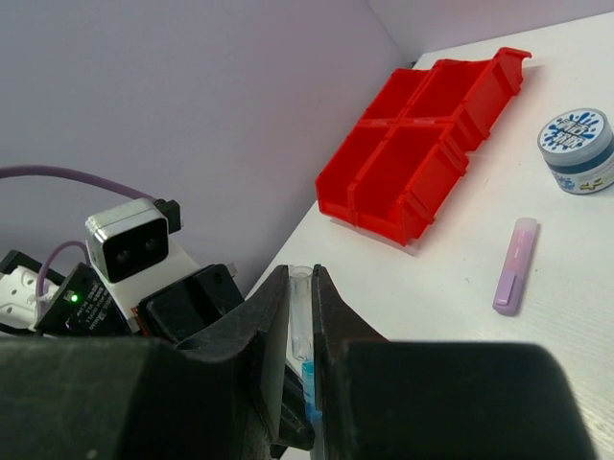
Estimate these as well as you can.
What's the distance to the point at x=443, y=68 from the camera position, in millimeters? Roughly 626 mm.
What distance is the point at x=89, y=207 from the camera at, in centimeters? Roughly 65.3 cm.
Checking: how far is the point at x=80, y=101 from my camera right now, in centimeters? Roughly 61.7 cm.
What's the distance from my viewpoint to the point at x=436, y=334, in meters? Roughly 0.443 m.
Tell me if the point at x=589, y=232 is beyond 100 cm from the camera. No.
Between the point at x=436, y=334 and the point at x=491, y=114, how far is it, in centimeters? Roughly 34.5 cm.
